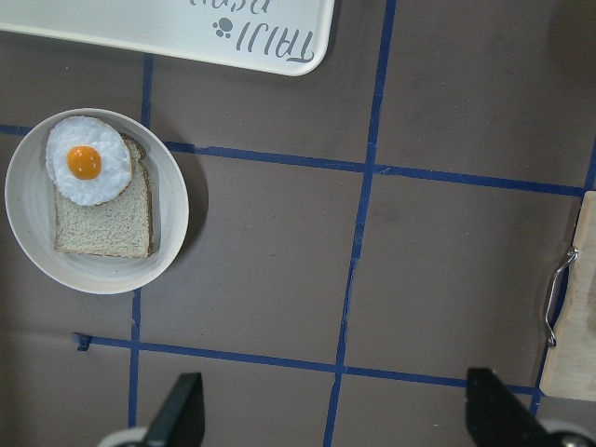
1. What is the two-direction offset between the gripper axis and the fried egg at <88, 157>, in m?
left 0.233m, then up 0.099m
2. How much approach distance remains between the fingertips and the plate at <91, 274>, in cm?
around 33.4cm
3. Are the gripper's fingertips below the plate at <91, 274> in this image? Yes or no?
yes
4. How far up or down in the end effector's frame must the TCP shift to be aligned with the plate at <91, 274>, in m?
down 0.031m
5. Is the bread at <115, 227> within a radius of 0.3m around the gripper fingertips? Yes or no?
no
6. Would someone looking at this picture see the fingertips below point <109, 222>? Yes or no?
yes
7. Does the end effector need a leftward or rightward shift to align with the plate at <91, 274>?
left
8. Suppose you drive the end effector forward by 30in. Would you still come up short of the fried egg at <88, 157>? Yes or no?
no
